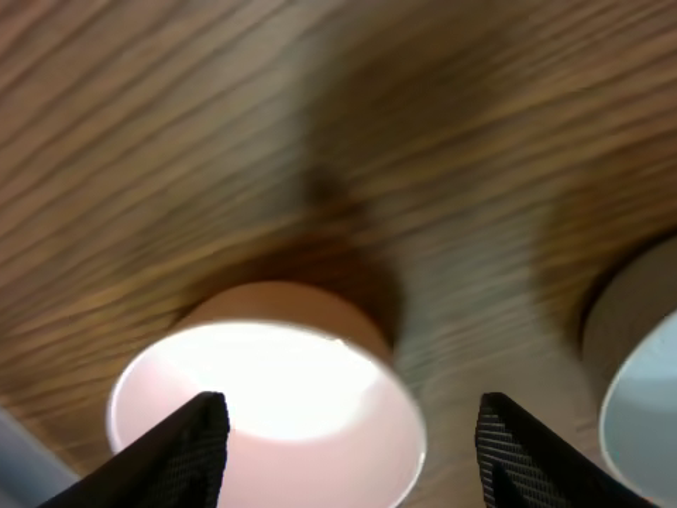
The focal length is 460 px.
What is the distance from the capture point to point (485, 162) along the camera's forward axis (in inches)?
6.51

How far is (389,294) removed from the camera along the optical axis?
0.194 meters

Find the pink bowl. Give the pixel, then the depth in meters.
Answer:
(267, 380), 0.219 meters

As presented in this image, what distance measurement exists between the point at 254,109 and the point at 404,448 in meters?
0.144

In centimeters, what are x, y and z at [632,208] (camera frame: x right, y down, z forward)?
(11.1, -1.7, 17.0)

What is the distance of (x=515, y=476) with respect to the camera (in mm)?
74

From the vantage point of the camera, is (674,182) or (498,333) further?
(498,333)

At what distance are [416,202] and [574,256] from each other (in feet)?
0.224

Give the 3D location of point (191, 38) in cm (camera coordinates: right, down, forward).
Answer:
(-4.9, -7.1, 15.1)

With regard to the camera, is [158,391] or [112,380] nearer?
[158,391]

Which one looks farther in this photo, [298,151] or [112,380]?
[112,380]

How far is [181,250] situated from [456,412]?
0.493 feet

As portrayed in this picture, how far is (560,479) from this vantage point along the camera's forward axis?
0.197 ft

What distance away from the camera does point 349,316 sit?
7.11 inches

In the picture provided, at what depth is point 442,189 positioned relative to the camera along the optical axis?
0.171 meters

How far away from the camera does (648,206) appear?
17.0 cm

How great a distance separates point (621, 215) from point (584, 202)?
0.016 metres

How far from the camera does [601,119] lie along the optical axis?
156 mm
